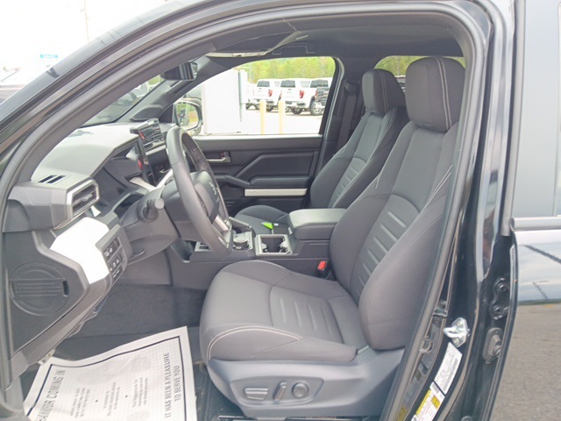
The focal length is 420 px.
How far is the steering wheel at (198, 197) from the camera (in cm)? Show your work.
Opposite edges: (175, 126), (221, 253)
Physical span ≈ 37.5 cm
Apparent span = √((221 - 175)² + (253 - 126)²) = 135 px
Depth = focal length · physical span / apparent span = 420 · 37.5 / 135 = 116.7 cm
